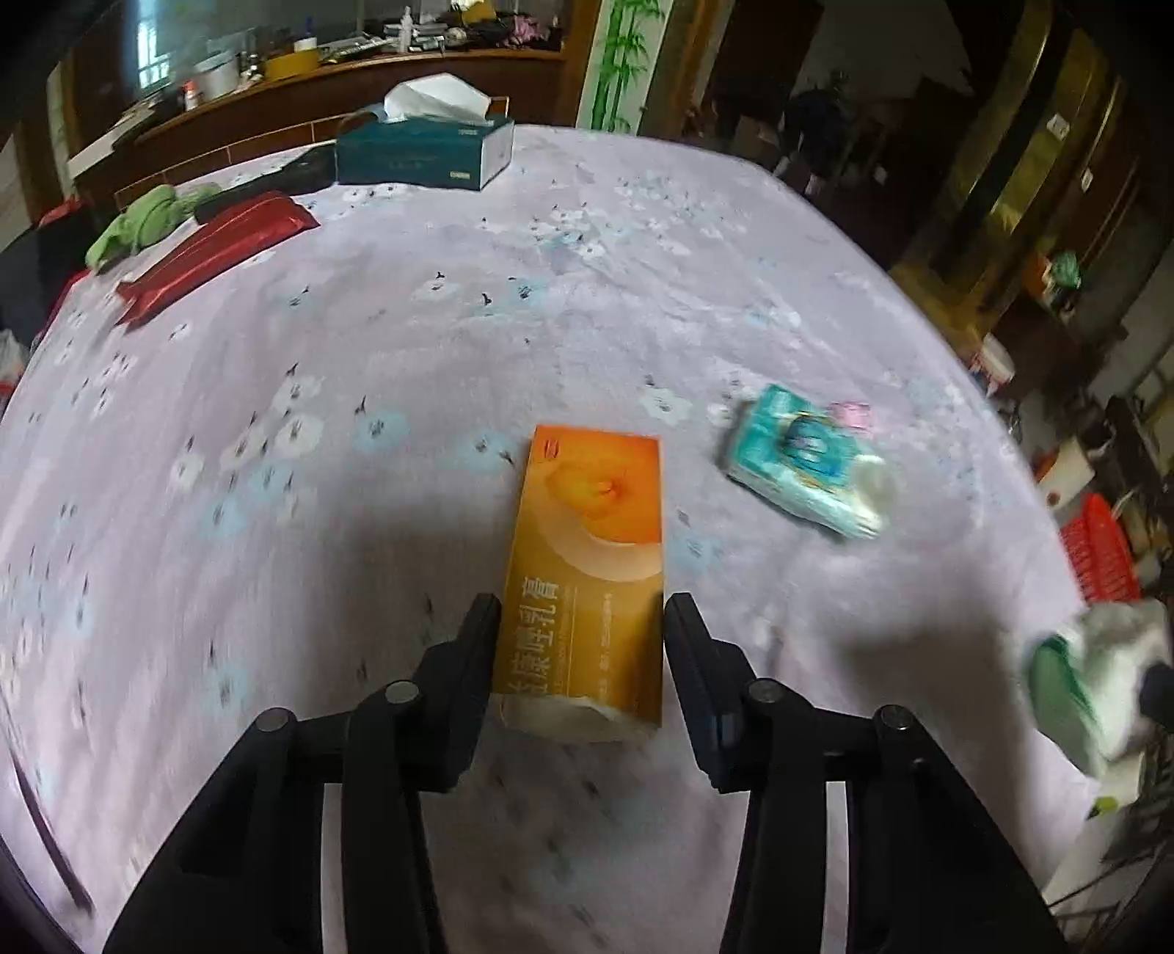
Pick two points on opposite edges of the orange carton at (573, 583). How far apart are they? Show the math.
Actual size ≈ 3.9 cm
Edge pixels: (506, 581), (662, 587)
Size in the image = √((662 − 506)² + (587 − 581)²) = 156 px
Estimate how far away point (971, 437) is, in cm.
25.9
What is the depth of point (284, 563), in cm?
13.8
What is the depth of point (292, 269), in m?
0.224
